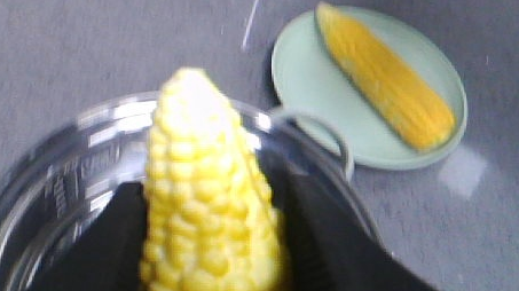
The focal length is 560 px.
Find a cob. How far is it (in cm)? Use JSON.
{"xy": [396, 92], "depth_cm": 53.5}
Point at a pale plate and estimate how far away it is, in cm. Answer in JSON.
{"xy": [311, 84], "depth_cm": 57.2}
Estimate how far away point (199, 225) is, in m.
0.093
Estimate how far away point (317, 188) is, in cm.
10.6
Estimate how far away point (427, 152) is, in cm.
53.0
